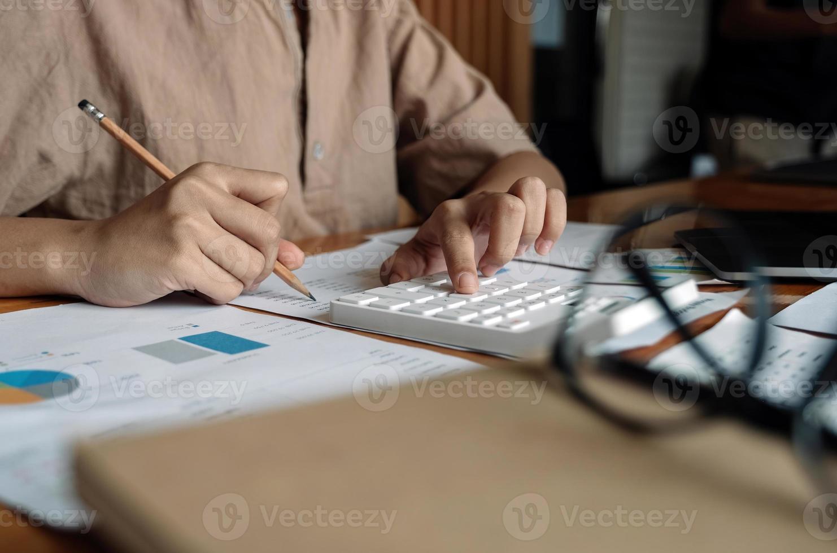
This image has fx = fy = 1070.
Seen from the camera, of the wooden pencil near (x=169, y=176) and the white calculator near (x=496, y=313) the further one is the wooden pencil.
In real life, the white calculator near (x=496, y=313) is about seventeen centimetres long.
